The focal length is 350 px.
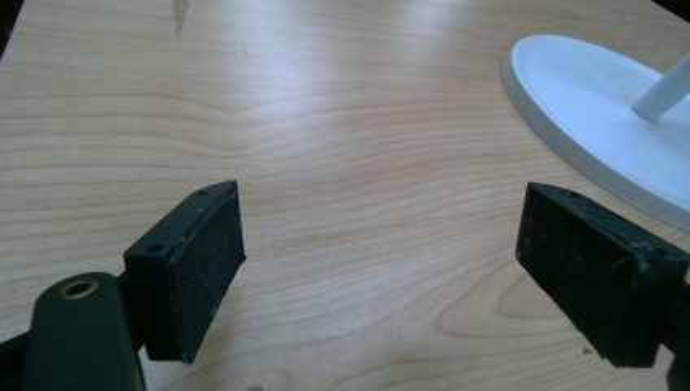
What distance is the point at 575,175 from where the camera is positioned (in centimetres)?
20.2

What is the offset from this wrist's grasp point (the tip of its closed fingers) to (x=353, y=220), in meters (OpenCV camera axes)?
(-0.006, 0.003, 0.029)

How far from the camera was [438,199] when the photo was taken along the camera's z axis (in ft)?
0.530

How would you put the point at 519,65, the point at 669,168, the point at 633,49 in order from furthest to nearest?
1. the point at 633,49
2. the point at 519,65
3. the point at 669,168

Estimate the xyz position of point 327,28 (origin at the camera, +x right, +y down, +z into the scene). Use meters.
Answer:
(-0.012, -0.114, 0.240)

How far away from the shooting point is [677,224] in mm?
193

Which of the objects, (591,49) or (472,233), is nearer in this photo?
(472,233)

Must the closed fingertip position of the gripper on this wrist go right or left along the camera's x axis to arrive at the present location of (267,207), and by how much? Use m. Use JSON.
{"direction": "left", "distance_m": 0.039}

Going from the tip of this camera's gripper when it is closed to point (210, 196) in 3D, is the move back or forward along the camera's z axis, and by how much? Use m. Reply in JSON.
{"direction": "back", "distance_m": 0.028}

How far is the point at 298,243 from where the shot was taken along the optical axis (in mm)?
130

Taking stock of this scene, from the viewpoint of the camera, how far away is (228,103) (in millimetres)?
167

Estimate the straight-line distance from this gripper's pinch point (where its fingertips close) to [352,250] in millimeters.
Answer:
25

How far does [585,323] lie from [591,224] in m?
0.021

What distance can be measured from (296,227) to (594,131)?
201 millimetres

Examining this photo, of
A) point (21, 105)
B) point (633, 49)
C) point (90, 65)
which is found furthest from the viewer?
point (633, 49)

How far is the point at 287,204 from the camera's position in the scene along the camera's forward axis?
139 millimetres

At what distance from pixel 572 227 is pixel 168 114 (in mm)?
154

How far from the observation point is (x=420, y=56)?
24.8 centimetres

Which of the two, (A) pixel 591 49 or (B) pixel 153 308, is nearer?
(B) pixel 153 308

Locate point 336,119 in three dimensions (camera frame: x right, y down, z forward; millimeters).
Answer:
(-5, -39, 180)

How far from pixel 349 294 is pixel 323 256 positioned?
0.016 m

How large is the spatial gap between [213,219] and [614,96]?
0.305m

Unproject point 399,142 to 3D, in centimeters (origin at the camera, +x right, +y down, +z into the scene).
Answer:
(2.8, -2.7, 18.1)

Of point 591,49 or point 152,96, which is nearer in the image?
point 152,96

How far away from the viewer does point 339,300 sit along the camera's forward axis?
0.120m

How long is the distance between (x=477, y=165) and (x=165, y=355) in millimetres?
164

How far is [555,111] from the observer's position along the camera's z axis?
222 mm
